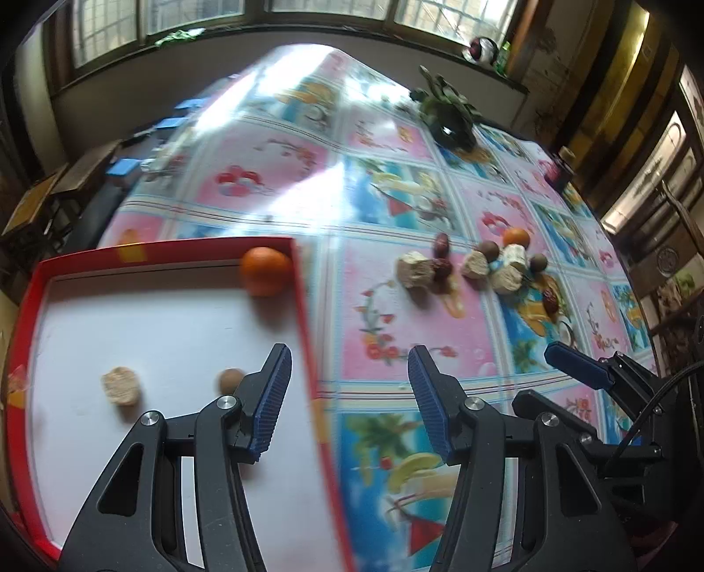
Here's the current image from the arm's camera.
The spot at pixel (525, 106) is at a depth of 1000 mm.
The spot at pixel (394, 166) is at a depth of 317 mm.
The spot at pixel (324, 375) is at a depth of 173 mm.
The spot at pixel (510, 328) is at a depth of 217 mm.
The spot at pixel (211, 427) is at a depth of 65 mm.
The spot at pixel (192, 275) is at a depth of 187 mm.
